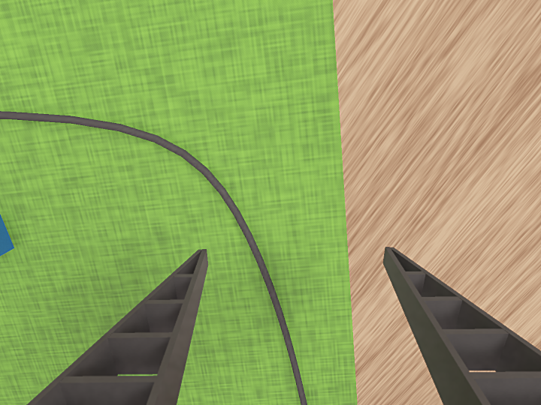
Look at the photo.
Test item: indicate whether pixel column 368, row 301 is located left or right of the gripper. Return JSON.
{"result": "right"}

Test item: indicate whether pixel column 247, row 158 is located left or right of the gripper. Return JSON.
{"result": "left"}

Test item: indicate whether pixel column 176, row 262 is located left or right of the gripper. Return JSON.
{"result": "left"}

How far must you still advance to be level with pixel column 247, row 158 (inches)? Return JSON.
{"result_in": 2.6}

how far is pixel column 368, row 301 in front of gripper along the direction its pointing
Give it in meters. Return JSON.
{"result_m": 0.050}

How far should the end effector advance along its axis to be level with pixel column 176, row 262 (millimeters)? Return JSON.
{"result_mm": 60}

